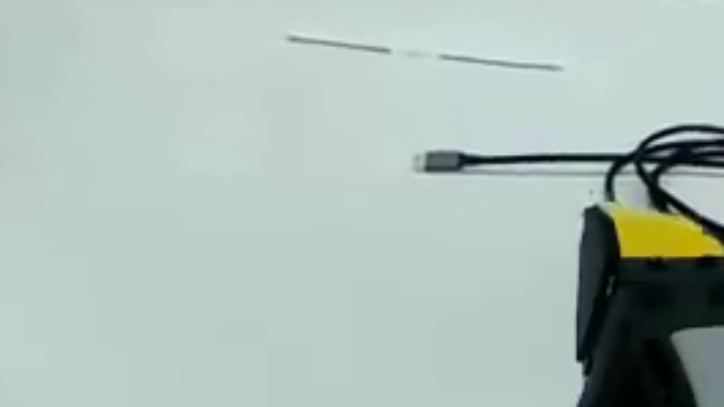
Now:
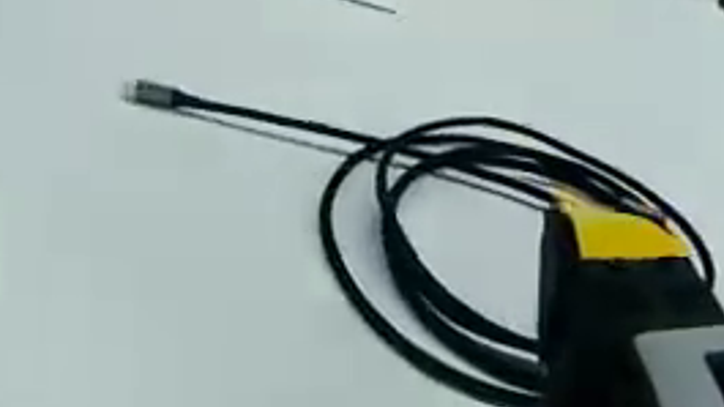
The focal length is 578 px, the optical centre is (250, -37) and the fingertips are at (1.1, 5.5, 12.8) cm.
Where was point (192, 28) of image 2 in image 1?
[420, 108]
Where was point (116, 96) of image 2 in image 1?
[406, 170]
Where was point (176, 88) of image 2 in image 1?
[460, 152]
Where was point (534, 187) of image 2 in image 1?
out of view
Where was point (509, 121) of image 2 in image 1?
[696, 125]
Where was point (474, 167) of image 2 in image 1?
[696, 161]
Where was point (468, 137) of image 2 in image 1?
[677, 142]
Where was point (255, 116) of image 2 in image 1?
[528, 160]
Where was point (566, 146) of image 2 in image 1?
out of view
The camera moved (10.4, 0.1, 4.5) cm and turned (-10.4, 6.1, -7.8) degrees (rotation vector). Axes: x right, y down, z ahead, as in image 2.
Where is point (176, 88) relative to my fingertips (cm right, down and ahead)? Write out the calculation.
Same point in image 1: (460, 152)
Lens distortion: too large to triangulate
Estimated depth ≈ 26.6 cm
Right of the camera ≈ -3.5 cm
Down from the camera ≈ 5.9 cm
Offset = (right, down, depth) - fingertips = (-3.5, 5.9, 26.6) - (1.1, 5.5, 12.8) = (-4.6, 0.4, 13.8) cm
Would the fingertips close on that exact spot? no
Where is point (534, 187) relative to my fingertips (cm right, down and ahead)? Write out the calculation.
Same point in image 1: out of view, so can't triangulate
Estimated depth ≈ 21.8 cm
Right of the camera ≈ 12.4 cm
Down from the camera ≈ 9.8 cm
Offset = (right, down, depth) - fingertips = (12.4, 9.8, 21.8) - (1.1, 5.5, 12.8) = (11.3, 4.3, 9.0) cm
Would the fingertips close on that exact spot? no
